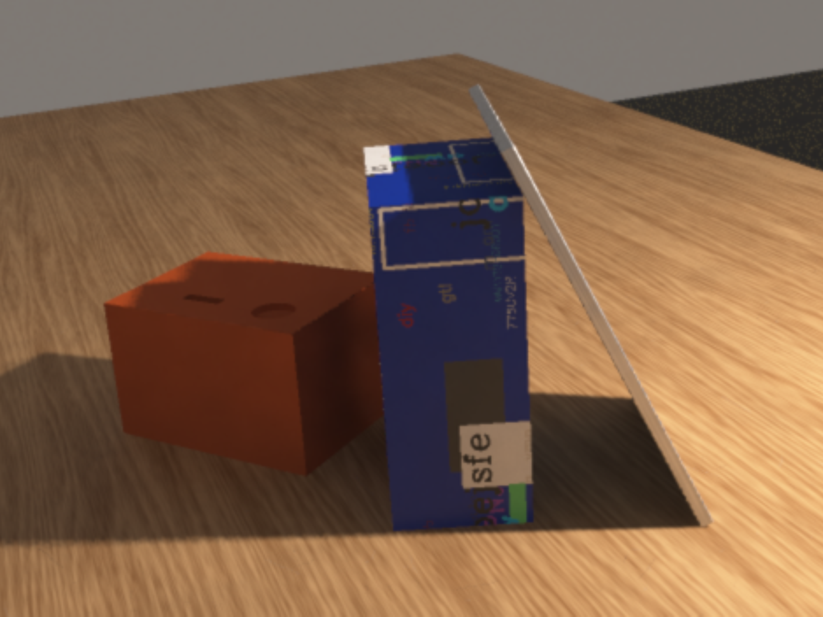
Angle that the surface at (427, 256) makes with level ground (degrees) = 90
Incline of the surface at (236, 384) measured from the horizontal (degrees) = 90
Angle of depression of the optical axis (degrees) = 21
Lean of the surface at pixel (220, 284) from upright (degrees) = 90
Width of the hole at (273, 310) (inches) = 0.8
